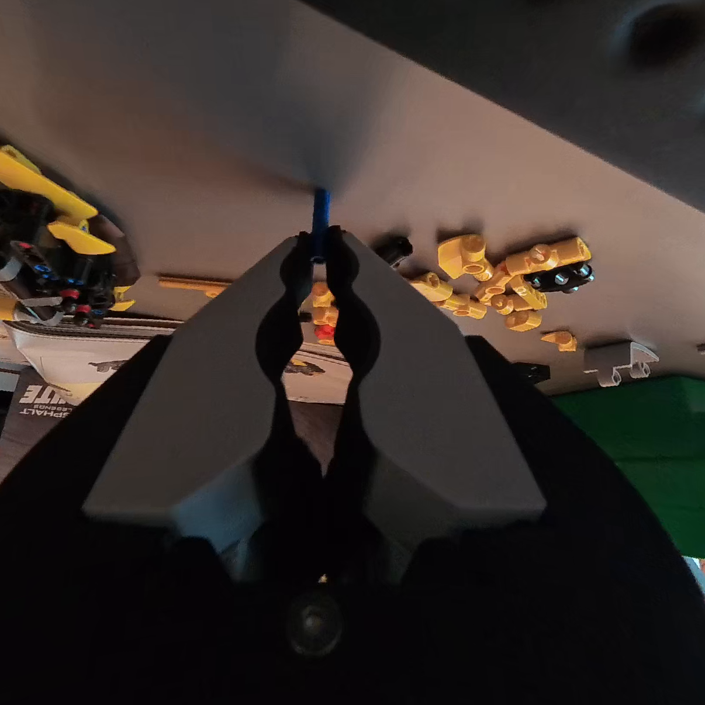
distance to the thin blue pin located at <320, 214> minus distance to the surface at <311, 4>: 72 millimeters
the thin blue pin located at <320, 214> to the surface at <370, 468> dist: 84 millimeters
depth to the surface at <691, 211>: 142 millimeters
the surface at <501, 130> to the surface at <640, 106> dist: 39 millimeters
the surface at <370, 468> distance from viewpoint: 74 millimeters
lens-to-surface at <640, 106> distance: 77 millimeters
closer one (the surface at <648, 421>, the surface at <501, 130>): the surface at <501, 130>
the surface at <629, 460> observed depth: 326 millimeters
